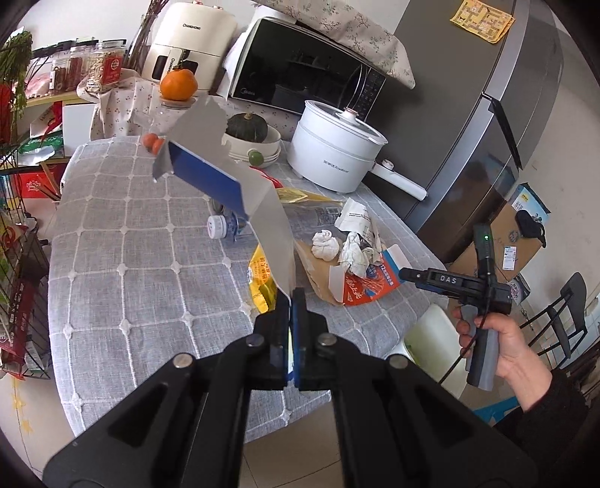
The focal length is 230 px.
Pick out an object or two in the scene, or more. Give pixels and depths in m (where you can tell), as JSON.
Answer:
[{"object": "plastic bottle", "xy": [221, 225], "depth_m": 0.288}, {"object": "fridge", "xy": [488, 131]}, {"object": "torn flattened carton", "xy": [240, 180]}, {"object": "microwave", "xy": [300, 75], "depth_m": 0.527}, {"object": "grey checked table", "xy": [124, 263], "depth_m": 0.222}]

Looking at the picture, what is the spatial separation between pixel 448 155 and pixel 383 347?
2.083 feet

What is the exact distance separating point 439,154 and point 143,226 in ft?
2.674

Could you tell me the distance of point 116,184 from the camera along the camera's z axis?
0.995ft

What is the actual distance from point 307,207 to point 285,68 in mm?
424

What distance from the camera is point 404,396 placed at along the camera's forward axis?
0.048 metres

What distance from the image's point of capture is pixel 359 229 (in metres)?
0.374

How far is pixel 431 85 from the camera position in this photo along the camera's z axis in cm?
58.7

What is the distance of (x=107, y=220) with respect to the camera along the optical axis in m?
0.249

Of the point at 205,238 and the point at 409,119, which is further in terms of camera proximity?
the point at 409,119

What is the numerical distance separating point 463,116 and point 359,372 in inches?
32.10

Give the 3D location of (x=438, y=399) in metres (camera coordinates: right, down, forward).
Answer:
(0.043, 0.048, 0.044)

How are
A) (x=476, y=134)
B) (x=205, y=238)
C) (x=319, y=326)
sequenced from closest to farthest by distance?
1. (x=319, y=326)
2. (x=205, y=238)
3. (x=476, y=134)

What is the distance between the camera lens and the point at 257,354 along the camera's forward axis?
0.244 feet

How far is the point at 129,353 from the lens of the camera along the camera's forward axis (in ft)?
0.515

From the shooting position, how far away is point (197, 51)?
439mm

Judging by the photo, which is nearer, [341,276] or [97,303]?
[97,303]

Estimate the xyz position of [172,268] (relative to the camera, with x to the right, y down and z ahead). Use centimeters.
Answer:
(-14.3, 3.9, 25.2)
